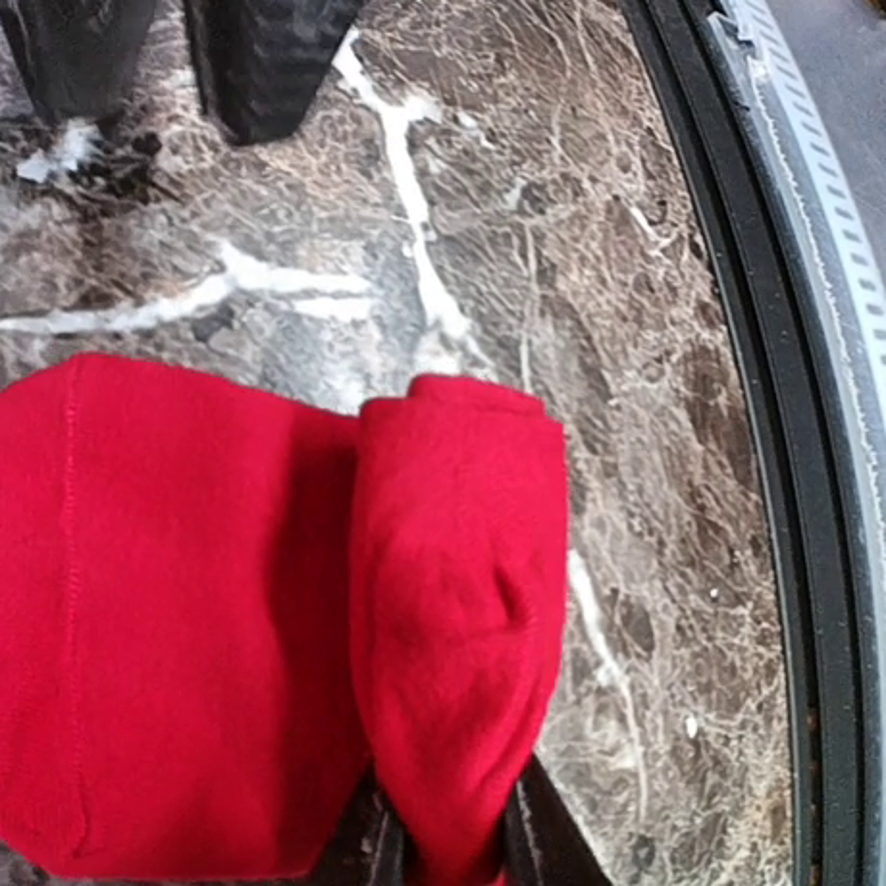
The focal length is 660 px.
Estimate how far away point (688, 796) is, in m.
0.14
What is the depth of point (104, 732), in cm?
7.4
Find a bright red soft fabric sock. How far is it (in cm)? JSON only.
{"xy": [461, 472], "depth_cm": 9.1}
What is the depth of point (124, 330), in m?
0.10
